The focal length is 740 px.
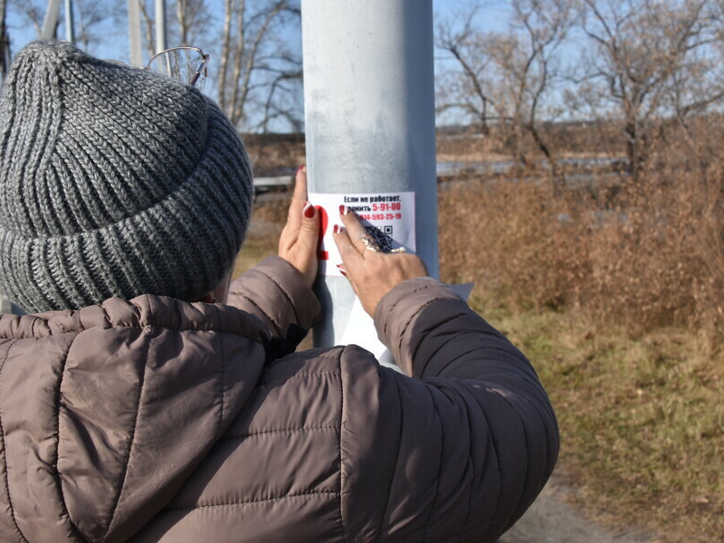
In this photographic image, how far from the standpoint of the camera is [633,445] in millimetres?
4439

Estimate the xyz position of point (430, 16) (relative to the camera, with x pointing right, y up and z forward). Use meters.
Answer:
(0.19, 0.69, 2.02)

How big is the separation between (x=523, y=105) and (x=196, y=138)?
10.8 meters

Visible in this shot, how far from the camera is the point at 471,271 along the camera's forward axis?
26.6ft

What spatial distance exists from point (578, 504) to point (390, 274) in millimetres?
2742

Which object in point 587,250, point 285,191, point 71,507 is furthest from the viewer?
point 285,191

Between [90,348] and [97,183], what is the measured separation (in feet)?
0.86

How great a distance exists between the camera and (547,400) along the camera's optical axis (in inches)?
58.4

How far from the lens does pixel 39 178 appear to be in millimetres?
1131

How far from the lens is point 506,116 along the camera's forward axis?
36.3 feet

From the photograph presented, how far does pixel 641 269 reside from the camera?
241 inches

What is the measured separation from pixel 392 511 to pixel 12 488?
1.86ft

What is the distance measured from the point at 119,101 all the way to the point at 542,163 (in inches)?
325

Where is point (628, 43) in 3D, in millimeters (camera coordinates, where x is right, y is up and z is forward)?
(3395, 2901, 9522)

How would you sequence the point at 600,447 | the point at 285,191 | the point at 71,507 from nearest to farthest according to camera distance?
the point at 71,507 < the point at 600,447 < the point at 285,191

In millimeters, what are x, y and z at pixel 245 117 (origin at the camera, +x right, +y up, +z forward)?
(-3755, 4981, 23845)

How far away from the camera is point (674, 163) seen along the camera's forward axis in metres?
6.27

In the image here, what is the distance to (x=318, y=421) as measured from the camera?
1135 mm

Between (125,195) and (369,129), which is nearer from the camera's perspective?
(125,195)

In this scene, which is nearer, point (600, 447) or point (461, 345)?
point (461, 345)

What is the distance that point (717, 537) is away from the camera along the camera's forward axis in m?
3.53

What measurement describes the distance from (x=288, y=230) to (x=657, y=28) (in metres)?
8.07

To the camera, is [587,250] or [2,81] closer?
[2,81]
